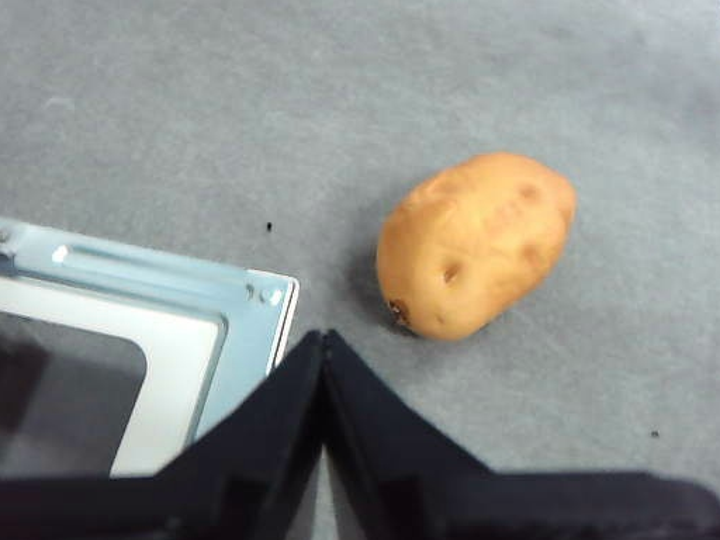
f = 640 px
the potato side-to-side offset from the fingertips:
6 centimeters to the right.
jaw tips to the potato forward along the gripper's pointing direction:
12 centimeters.
